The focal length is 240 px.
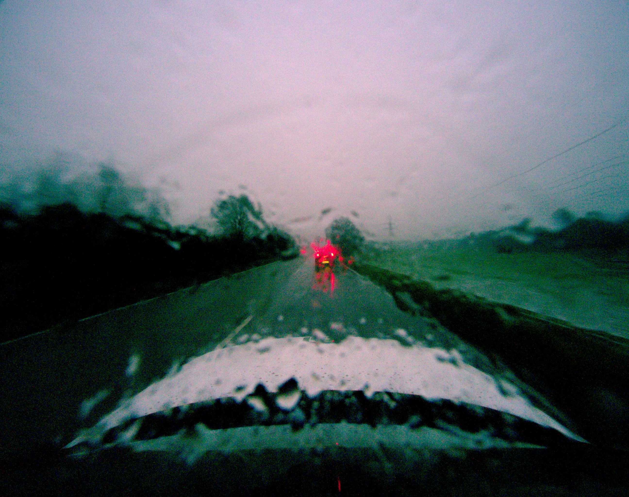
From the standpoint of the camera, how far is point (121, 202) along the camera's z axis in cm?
1397

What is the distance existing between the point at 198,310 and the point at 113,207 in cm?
1389

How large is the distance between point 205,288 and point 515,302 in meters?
21.1

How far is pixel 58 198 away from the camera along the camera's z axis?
446 inches

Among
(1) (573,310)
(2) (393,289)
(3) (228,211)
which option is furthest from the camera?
(3) (228,211)

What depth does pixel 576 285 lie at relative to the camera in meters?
24.2

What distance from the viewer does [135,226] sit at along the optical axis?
14.9 metres

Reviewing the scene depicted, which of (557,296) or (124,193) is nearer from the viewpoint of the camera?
(124,193)

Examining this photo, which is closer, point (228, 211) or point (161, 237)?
point (161, 237)

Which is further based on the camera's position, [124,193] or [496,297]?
[496,297]

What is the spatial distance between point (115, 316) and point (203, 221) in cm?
2751

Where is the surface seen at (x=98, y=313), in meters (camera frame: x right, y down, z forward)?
(-5.54, 1.65, 5.92)

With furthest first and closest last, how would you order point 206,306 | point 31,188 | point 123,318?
point 31,188, point 206,306, point 123,318

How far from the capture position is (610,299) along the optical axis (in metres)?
17.9

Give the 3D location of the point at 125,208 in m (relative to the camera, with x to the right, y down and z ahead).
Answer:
(-13.07, -2.56, 15.93)

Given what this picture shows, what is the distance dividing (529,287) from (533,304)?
914 cm

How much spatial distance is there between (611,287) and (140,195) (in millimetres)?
40658

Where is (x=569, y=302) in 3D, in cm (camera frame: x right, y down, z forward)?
(1826, 403, 1716)

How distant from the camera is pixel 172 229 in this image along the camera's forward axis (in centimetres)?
1788

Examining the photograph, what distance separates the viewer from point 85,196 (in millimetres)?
12292

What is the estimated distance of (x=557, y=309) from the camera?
621 inches

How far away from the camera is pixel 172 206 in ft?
56.6

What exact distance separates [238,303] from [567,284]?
33.6 metres
